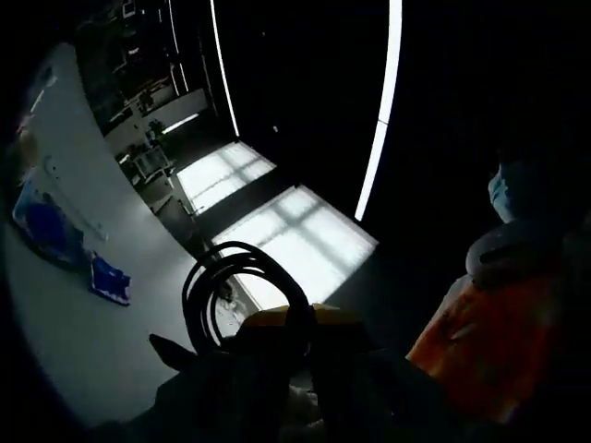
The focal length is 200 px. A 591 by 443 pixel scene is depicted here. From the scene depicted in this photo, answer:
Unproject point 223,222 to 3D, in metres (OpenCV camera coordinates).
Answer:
(-1.243, 0.053, 2.940)

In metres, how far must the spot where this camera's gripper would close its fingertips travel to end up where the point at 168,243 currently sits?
1.157

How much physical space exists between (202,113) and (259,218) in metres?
4.655

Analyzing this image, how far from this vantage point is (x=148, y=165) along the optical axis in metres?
2.350

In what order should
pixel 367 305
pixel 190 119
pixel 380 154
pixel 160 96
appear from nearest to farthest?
pixel 380 154 → pixel 367 305 → pixel 160 96 → pixel 190 119

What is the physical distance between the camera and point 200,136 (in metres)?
4.623

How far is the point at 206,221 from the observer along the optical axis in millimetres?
2969

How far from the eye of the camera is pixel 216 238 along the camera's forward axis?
2.780 m

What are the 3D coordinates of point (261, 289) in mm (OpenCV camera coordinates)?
(-508, 903, 2380)

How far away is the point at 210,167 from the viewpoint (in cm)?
386.8

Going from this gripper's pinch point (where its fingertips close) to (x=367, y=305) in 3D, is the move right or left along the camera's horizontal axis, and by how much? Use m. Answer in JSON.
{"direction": "right", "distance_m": 0.836}

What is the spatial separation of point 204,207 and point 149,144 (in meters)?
1.539

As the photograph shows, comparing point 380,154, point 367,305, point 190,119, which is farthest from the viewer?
point 190,119

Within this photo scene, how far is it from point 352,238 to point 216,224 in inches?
83.51

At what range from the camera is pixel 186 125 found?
4720 millimetres

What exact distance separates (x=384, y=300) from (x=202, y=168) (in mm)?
4264

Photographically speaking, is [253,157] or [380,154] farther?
[253,157]

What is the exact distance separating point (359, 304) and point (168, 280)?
2156mm

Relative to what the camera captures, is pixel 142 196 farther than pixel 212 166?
No

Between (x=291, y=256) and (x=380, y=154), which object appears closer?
(x=380, y=154)

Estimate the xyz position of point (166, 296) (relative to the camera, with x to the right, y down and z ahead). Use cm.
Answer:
(-47.8, 27.5, 53.4)

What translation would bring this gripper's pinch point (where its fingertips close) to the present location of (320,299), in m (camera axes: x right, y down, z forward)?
(0.247, 0.937, 2.140)

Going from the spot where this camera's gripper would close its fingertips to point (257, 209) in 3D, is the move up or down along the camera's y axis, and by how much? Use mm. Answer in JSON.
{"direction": "up", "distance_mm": 221}

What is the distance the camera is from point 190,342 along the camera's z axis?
456 millimetres

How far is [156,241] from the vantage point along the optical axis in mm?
776

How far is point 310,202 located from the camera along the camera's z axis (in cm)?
323.6

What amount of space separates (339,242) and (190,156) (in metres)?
4.053
